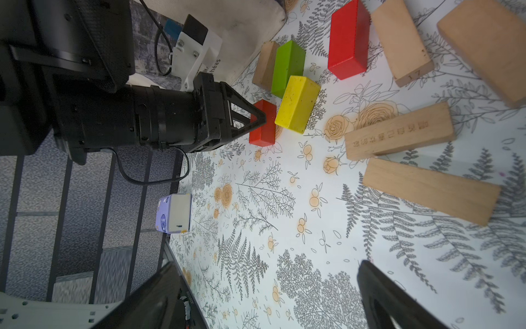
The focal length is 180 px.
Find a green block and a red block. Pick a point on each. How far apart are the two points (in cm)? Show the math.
Green block: at (289, 64), depth ≈ 23.9 cm
Red block: at (351, 17), depth ≈ 17.6 cm
Offset in the image plane ≈ 5.2 cm
Depth offset = 23.9 - 17.6 = 6.3 cm
Total distance = sqrt(offset in the image plane^2 + depth offset^2) = sqrt(5.2^2 + 6.3^2) = 8.2 cm
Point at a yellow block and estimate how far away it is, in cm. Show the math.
Position in the image: (302, 90)
Edges: (282, 98), (312, 108)
Size in pixels = sqrt((312 - 282)^2 + (108 - 98)^2) = 32 px
Actual size ≈ 4.0 cm
Depth = focal length * actual size / size in pixels = 180 * 4.0 / 32 = 22.5 cm
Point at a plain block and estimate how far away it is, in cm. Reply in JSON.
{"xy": [409, 62], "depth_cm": 14.6}
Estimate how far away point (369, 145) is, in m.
0.162
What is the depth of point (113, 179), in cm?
58.1
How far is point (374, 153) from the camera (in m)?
0.161
